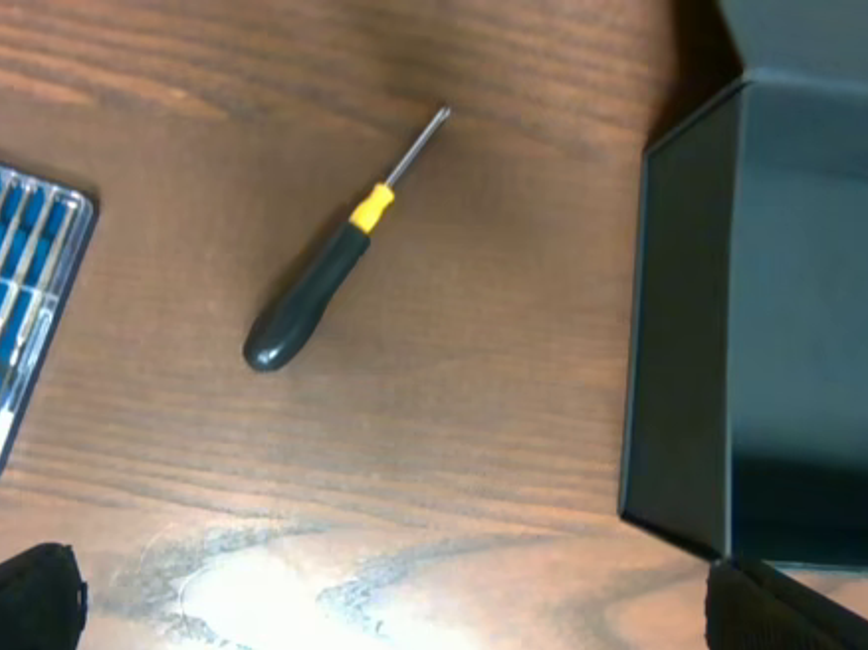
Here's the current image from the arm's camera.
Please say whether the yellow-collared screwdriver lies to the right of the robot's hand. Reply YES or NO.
NO
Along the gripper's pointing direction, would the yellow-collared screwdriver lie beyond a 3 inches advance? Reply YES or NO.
YES
